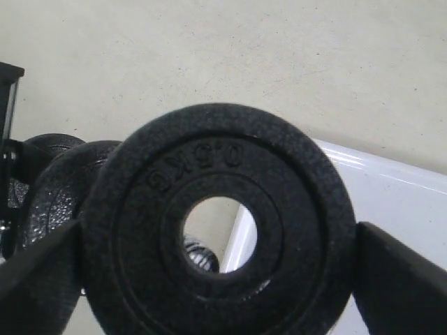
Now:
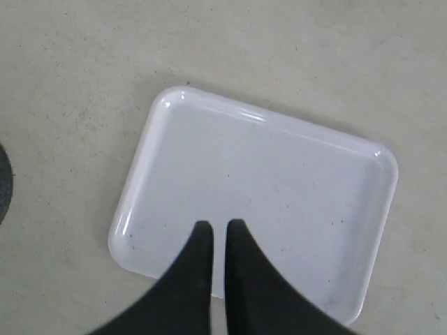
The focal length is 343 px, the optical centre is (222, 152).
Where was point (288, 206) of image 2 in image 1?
hidden
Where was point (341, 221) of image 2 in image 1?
out of view
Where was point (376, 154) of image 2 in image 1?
out of view
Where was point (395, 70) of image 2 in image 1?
out of view
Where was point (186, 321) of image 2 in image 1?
on the gripper
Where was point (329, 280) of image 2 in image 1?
out of view
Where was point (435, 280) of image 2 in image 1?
out of view
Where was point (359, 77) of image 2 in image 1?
out of view
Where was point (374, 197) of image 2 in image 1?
out of view
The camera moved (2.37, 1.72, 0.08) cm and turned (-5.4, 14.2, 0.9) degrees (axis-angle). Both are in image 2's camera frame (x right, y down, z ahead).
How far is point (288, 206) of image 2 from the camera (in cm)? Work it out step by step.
In image 1: hidden, so can't triangulate
Estimated depth ~ 35.8 cm
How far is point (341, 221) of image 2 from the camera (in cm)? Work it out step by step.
In image 1: out of view, so can't triangulate
Estimated depth ~ 35.8 cm
